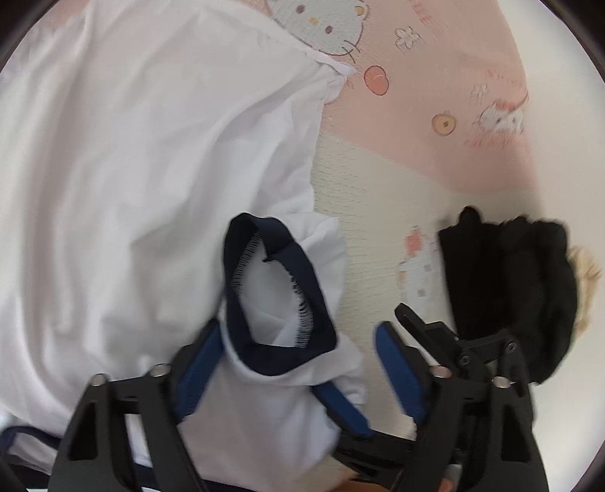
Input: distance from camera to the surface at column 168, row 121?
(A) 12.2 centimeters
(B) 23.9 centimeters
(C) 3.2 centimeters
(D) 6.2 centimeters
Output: (A)
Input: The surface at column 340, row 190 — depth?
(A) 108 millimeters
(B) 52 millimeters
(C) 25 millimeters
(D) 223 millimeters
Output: (D)
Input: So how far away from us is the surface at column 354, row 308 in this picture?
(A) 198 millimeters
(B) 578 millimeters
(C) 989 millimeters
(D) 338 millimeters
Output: (A)
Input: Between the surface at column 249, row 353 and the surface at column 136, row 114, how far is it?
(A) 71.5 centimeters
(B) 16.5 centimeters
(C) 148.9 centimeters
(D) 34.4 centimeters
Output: (B)
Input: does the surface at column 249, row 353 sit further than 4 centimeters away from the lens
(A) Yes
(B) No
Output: (A)
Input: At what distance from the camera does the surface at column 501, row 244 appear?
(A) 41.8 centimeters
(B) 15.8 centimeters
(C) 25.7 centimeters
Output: (C)
